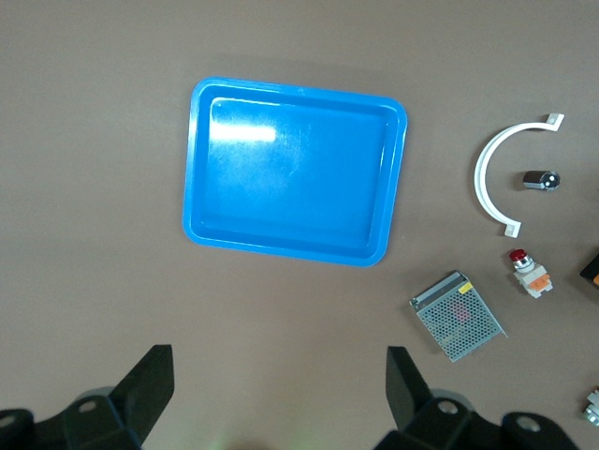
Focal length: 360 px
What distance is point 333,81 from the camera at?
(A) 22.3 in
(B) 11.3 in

(A)

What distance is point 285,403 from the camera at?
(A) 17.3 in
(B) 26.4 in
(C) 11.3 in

(B)

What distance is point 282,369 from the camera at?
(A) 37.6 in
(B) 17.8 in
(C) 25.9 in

(C)

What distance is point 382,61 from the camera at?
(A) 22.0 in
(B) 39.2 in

(A)

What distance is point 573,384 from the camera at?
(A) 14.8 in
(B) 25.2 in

(B)

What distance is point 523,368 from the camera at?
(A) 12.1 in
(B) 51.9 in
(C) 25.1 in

(C)

